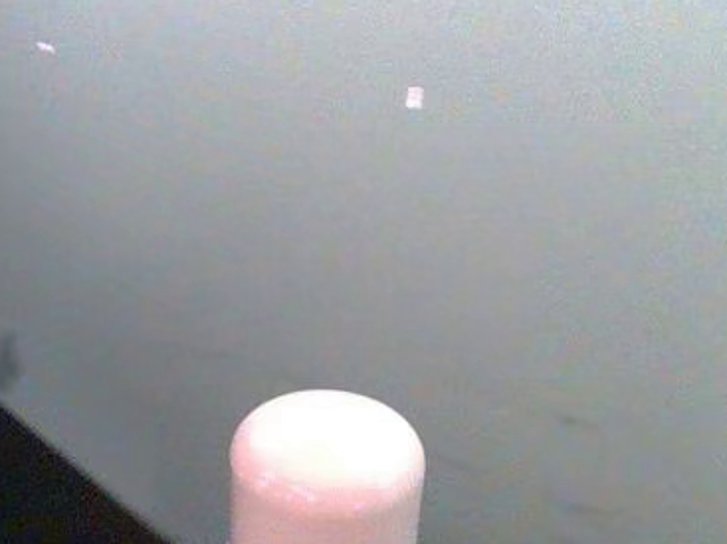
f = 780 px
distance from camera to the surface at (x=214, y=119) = 56cm
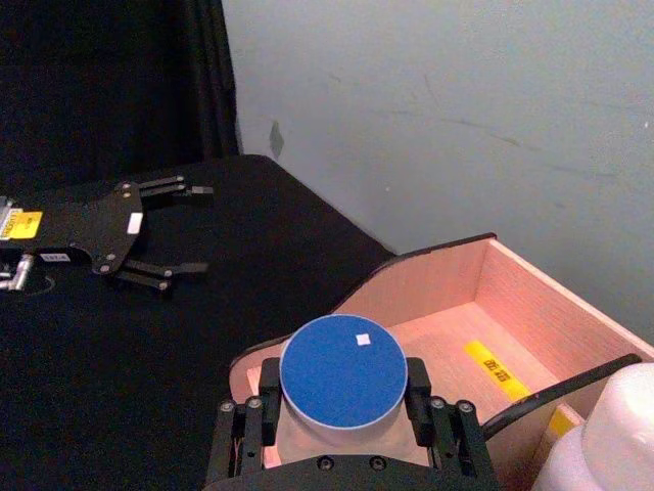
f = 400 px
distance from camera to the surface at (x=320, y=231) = 56cm
